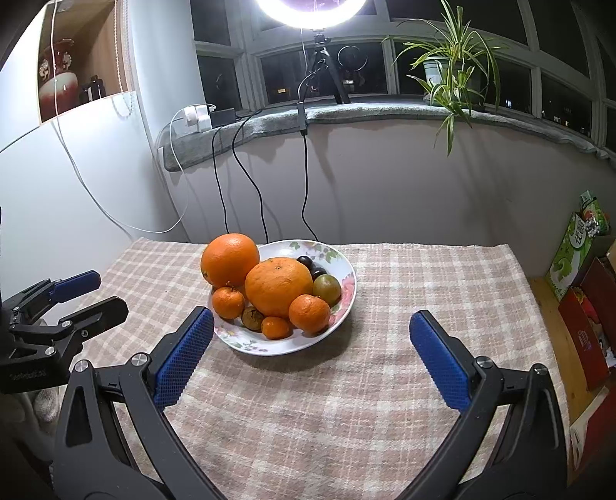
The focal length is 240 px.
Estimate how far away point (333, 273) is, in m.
0.289
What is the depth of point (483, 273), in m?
0.265
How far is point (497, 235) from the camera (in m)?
0.461
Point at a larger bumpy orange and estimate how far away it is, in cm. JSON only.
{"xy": [277, 285], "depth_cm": 23.2}
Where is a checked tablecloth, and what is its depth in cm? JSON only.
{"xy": [423, 277], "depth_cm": 28.6}
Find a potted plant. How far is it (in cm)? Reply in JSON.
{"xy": [450, 65], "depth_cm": 25.7}
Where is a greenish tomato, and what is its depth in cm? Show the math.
Location: (327, 289)
Opposite edges: (315, 279), (340, 298)
Size in pixels = √((340 - 315)² + (298 - 279)²) = 31 px
Actual size ≈ 3.4 cm
Depth = focal length × actual size / size in pixels = 240 × 3.4 / 31 = 26.3 cm
